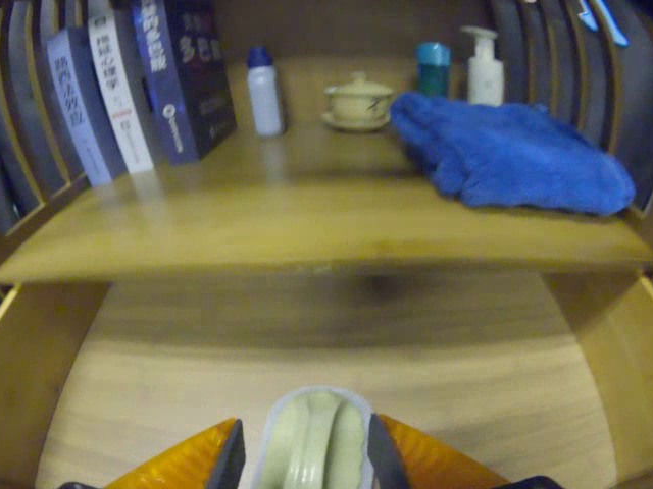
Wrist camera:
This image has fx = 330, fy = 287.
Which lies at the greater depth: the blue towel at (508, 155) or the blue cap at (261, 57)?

I think the blue cap.

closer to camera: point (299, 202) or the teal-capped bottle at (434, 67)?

The closer one is point (299, 202).

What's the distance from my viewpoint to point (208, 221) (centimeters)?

Around 21.4 cm.

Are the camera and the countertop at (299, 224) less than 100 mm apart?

No

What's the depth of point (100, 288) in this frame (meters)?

It's roughly 0.302 m from the lens.

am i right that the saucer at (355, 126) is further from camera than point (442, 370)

Yes

